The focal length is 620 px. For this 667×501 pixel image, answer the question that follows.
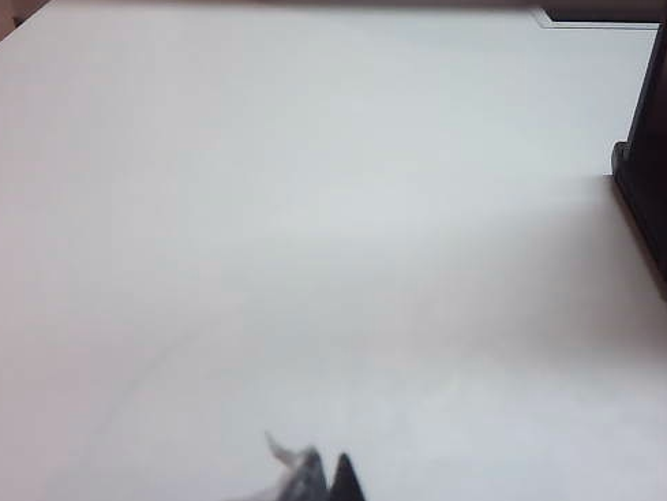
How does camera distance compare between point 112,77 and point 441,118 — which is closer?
point 441,118

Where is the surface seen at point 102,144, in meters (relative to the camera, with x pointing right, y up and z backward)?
(-0.154, 0.072, -0.431)

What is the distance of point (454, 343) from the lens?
27.9cm

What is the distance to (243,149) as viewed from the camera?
423 millimetres

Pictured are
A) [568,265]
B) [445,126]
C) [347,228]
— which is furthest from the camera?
[445,126]

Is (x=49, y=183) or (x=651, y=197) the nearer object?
(x=651, y=197)

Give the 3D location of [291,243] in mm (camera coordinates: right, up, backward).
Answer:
(-23, 4, -341)

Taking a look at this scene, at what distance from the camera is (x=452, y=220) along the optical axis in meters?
0.354

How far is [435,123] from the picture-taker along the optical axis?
0.448m

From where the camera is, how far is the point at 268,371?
0.891 feet

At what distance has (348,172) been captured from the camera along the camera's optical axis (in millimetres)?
398

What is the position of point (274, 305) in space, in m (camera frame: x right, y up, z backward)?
(-0.028, -0.026, -0.303)

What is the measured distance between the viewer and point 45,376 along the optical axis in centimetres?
27.5

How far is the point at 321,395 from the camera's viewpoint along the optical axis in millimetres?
261

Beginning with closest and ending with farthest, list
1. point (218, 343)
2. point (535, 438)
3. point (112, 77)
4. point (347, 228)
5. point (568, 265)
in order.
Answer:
point (535, 438)
point (218, 343)
point (568, 265)
point (347, 228)
point (112, 77)

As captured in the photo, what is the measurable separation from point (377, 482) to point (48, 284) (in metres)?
0.193

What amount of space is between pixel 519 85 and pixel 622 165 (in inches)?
6.49

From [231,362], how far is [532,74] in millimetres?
381

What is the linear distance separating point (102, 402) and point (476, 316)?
0.546 ft

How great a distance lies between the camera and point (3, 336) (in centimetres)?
29.5

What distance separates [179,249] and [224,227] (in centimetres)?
2.8

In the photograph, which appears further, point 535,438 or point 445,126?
point 445,126

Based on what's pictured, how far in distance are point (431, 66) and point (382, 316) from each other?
0.313 meters
